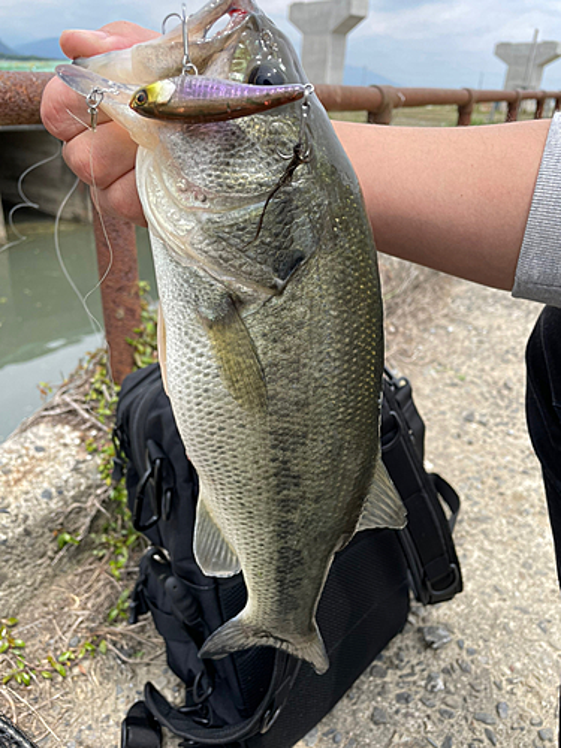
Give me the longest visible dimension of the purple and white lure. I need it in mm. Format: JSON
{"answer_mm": 101}
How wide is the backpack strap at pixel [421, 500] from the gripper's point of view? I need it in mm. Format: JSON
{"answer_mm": 58}
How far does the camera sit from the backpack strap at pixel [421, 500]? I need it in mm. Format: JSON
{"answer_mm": 929}
